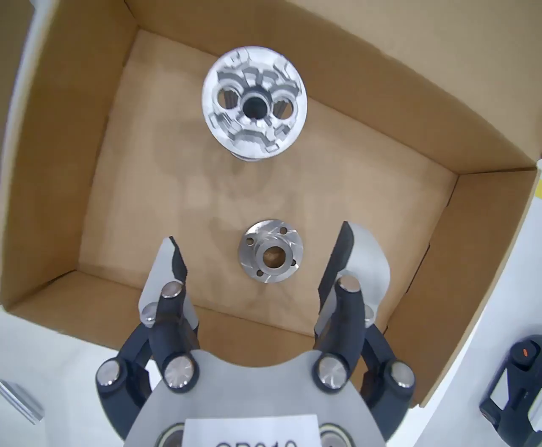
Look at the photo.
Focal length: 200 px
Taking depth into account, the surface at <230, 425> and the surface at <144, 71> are twenty-one centimetres apart.
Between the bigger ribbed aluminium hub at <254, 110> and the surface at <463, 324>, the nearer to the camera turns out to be the bigger ribbed aluminium hub at <254, 110>.
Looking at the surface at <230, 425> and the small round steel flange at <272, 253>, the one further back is the small round steel flange at <272, 253>.
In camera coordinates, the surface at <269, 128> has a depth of eleven centimetres.
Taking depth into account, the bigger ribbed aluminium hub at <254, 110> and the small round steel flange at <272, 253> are twelve centimetres apart.
